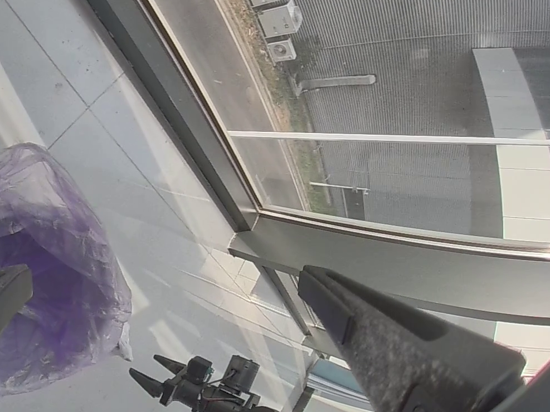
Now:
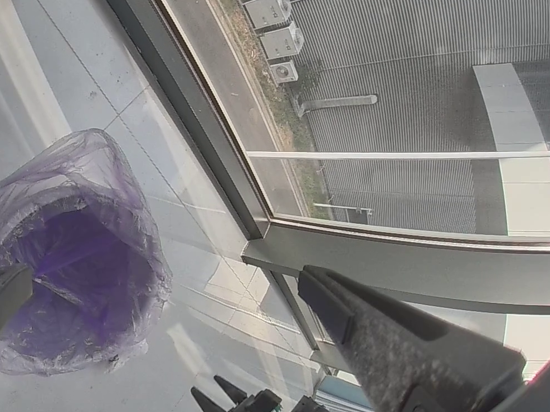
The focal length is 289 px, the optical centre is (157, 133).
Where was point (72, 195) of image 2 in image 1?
[4, 217]
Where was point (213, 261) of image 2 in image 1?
[197, 254]
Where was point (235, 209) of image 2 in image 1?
[220, 199]
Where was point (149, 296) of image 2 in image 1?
[104, 318]
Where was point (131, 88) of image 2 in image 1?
[103, 77]
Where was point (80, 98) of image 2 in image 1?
[44, 91]
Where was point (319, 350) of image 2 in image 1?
[311, 336]
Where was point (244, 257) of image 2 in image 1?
[231, 250]
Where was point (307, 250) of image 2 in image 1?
[299, 245]
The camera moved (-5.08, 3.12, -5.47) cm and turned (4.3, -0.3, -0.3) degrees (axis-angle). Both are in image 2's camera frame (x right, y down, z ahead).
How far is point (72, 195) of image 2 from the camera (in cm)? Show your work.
Match in image 1: (4, 217)
Lens distortion: too large to triangulate
Depth ≈ 29.6 cm
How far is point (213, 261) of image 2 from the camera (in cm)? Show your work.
Match in image 1: (197, 254)
Lens distortion: too large to triangulate
Depth ≈ 87.5 cm
